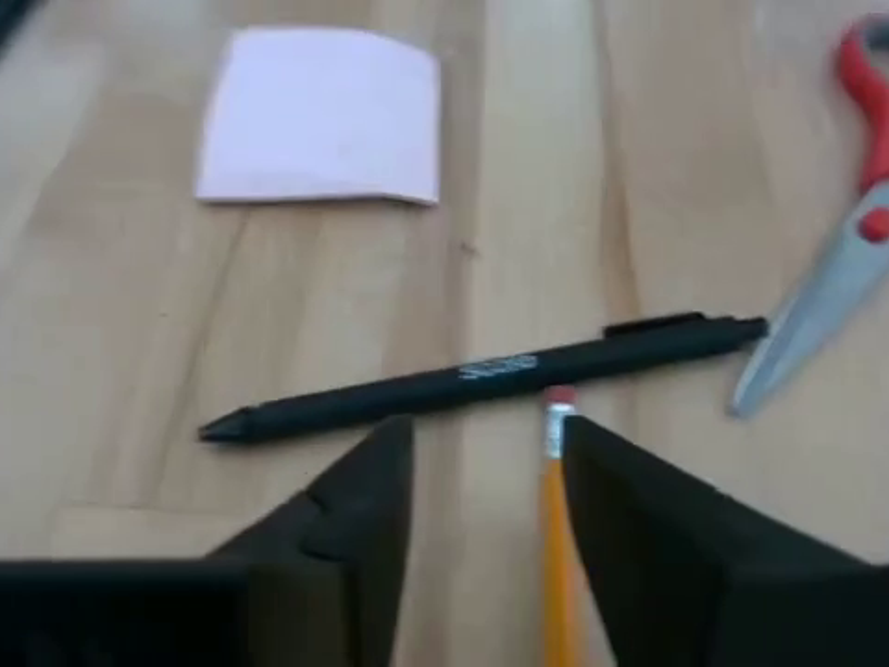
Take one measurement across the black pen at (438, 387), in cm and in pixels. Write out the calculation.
Real span ≈ 14.8 cm
Edge pixels: (199, 436), (765, 321)
Span in pixels = √((765 - 199)² + (436 - 321)²) = 578 px
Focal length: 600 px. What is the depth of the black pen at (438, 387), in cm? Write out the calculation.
Distance from the camera = focal length · real span / span in pixels = 600 · 14.8 / 578 = 15.4 cm
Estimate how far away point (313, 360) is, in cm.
15.9
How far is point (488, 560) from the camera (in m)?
0.13
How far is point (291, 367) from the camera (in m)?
0.16
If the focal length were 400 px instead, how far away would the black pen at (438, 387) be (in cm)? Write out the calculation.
Distance from the camera = focal length · real span / span in pixels = 400 · 14.8 / 578 = 10.2 cm
